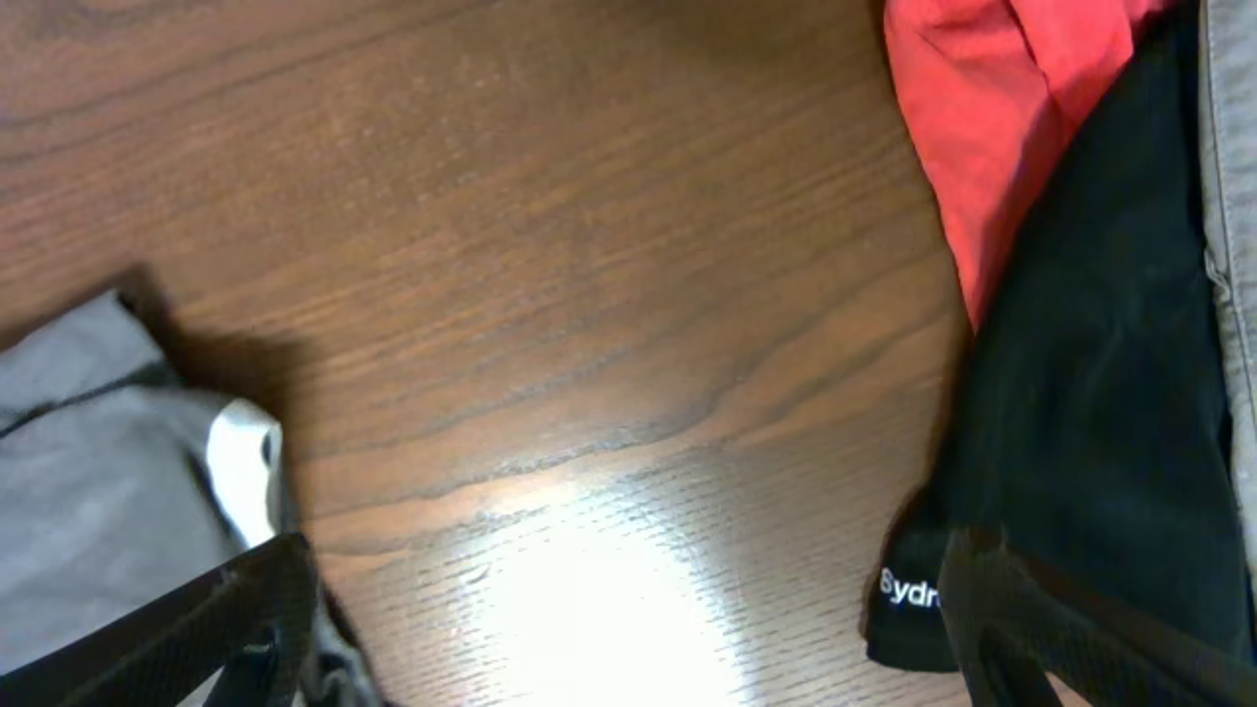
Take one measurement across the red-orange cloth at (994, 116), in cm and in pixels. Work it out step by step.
Actual size: about 7.3 cm
Opposite edges: (889, 53), (1059, 155)
Size in the image = sqrt((1059 - 889)^2 + (155 - 53)^2) = 198 px
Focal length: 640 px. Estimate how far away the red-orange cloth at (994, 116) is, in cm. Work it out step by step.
Distance = focal length * actual size / size in the image = 640 * 7.3 / 198 = 23.6 cm
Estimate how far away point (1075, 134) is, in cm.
22.2
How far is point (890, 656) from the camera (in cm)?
26.0
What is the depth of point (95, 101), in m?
0.242
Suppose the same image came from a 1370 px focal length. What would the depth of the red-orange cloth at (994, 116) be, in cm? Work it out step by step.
Distance = focal length * actual size / size in the image = 1370 * 7.3 / 198 = 50.5 cm
